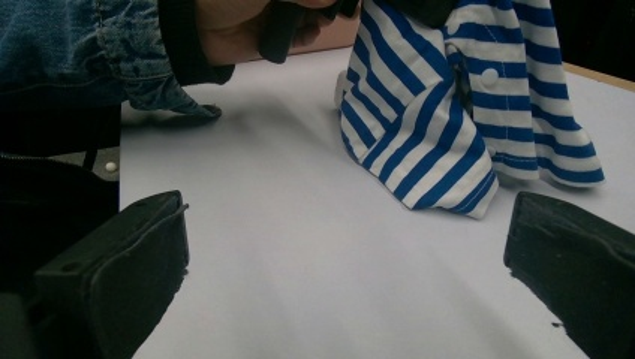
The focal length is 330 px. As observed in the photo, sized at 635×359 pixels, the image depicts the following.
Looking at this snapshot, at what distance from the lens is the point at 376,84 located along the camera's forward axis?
0.765ft

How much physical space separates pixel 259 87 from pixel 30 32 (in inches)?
8.00

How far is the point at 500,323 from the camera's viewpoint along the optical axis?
15.0 centimetres

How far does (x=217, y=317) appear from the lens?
0.158 metres

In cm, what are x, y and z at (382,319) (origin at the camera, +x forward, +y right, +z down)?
(15.4, 3.1, 6.7)

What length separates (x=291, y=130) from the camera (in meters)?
0.301

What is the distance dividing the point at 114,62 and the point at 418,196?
0.235 m

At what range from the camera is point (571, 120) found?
206 millimetres

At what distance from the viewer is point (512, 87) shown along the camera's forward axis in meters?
0.199

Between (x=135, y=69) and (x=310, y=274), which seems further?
(x=135, y=69)

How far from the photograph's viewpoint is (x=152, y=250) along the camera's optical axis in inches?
2.69

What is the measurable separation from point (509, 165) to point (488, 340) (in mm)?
122

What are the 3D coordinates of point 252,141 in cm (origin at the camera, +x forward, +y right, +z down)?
(28.8, -5.7, -3.3)

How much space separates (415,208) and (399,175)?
0.027 meters

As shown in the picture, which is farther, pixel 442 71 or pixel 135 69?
pixel 135 69

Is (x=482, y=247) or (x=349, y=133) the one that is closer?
(x=482, y=247)

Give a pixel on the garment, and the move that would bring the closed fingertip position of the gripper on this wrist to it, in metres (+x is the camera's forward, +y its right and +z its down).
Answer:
(450,112), offset (0.096, 0.077, -0.049)

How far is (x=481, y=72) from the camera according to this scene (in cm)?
20.1
